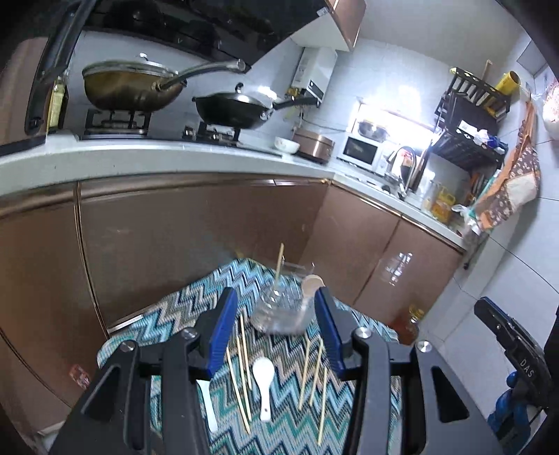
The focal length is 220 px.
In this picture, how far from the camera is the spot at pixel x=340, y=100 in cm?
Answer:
roughly 148.9 cm
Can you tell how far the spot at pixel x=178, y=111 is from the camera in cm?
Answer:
roughly 78.8 cm
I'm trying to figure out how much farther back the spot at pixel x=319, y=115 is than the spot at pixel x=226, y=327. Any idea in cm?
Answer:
roughly 150.2 cm
